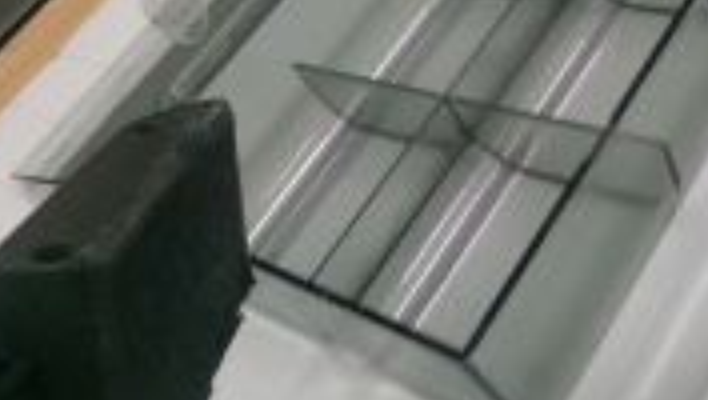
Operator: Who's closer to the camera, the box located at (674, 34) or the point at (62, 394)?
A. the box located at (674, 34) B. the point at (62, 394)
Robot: B.
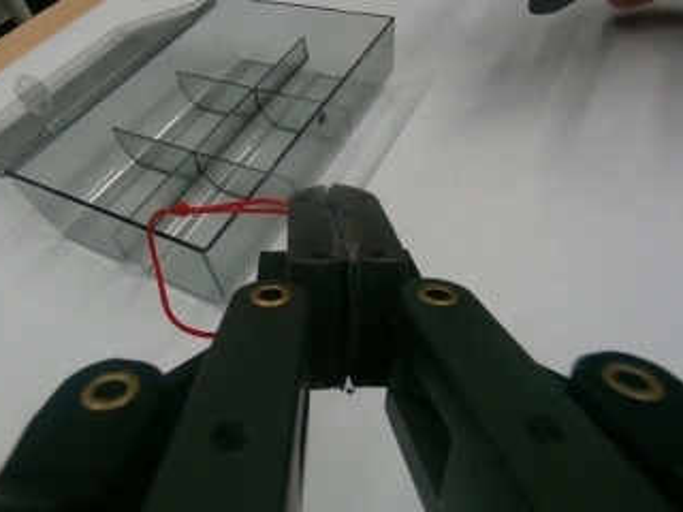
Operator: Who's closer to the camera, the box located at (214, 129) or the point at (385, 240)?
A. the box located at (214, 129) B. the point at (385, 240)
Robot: B.
